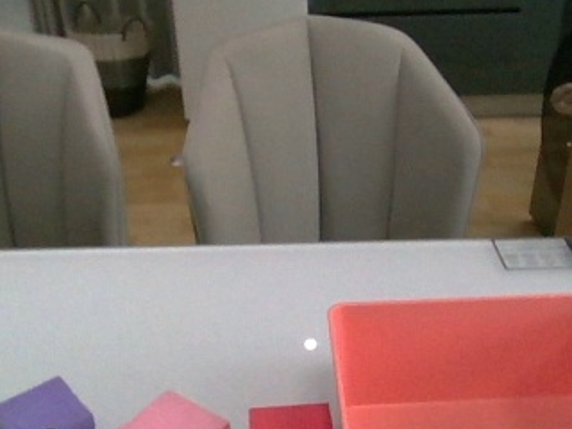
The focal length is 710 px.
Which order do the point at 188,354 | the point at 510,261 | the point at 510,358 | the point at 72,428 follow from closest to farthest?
the point at 72,428, the point at 510,358, the point at 188,354, the point at 510,261

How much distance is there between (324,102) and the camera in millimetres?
1148

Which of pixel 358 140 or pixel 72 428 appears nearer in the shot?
pixel 72 428

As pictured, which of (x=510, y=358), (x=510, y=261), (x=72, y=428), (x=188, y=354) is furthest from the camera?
(x=510, y=261)

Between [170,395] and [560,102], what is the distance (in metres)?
1.51

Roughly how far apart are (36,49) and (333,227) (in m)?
0.54

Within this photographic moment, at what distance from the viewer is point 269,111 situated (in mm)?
1131

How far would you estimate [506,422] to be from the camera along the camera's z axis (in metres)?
0.58

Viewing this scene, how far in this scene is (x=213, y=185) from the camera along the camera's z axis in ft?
3.45

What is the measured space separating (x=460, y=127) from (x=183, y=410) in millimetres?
729

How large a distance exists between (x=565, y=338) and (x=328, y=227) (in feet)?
2.15

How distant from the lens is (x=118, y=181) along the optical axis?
1133mm

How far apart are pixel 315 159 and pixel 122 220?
32.5 centimetres

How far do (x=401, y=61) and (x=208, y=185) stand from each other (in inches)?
14.22

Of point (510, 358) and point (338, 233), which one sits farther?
point (338, 233)

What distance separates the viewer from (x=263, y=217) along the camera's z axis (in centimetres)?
117.0

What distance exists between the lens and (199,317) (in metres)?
0.75

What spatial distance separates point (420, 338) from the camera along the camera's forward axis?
57.4 cm

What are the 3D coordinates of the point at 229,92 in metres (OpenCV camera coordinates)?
(-0.084, -0.181, 1.104)

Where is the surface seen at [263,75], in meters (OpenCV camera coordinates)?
(-0.033, -0.209, 1.125)

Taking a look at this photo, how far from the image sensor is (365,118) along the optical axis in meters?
1.15

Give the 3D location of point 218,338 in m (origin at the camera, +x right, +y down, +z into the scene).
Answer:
(-0.067, 0.126, 0.710)
